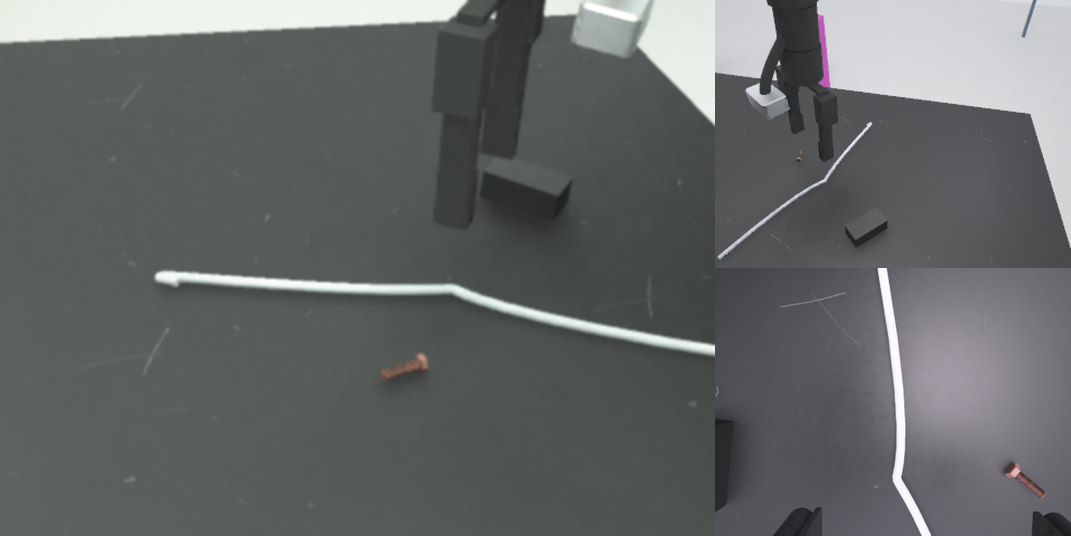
<question>I need the actual distance from the bolt at (1024, 479) to the point at (798, 287), not the on-screen one. I need it in centimeters.</question>
<answer>About 19.8 cm.</answer>
<question>what's the real distance the point at (869, 292) to the point at (921, 486)
I need it in centimeters.</question>
<answer>About 13.6 cm.</answer>
<question>The bolt at (1024, 479): less than 26 cm from camera?</question>
<answer>Yep.</answer>
<question>If I'm looking through this camera, how far away is the point at (760, 383)? I need it in centimeters.</question>
<answer>About 19.6 cm.</answer>
